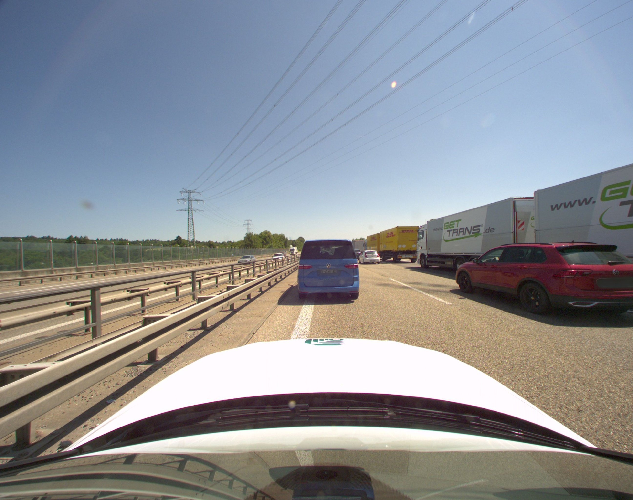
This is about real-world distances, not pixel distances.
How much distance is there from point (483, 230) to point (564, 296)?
8.11m

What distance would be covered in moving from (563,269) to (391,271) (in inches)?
459

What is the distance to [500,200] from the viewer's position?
1064 cm

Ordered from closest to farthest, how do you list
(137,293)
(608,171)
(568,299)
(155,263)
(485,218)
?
1. (568,299)
2. (137,293)
3. (608,171)
4. (485,218)
5. (155,263)

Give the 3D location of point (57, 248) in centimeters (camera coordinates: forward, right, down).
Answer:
(2117, -2359, 1)

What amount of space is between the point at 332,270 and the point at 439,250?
40.2ft

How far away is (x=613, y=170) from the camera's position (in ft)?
21.4

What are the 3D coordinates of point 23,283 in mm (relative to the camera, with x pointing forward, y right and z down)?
(18229, -22873, 2684)

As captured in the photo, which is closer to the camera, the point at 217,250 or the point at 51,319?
the point at 51,319

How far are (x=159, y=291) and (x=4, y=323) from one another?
12.1ft

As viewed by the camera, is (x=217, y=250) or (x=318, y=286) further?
(x=217, y=250)

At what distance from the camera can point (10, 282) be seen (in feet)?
55.5

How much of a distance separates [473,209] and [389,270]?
6556 millimetres

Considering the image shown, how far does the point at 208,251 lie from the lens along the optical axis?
48.9m

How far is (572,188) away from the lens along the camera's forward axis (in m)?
7.63

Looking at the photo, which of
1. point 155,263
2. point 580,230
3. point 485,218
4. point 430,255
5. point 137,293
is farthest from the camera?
point 155,263

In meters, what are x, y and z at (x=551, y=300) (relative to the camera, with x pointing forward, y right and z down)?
(5.00, 4.87, 1.08)

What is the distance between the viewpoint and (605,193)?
6754mm

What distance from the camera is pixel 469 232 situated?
13.0 metres

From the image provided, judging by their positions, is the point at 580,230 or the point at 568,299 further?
the point at 580,230

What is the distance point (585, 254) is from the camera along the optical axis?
494cm

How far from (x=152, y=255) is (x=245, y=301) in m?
33.6

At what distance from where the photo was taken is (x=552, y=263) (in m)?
5.11
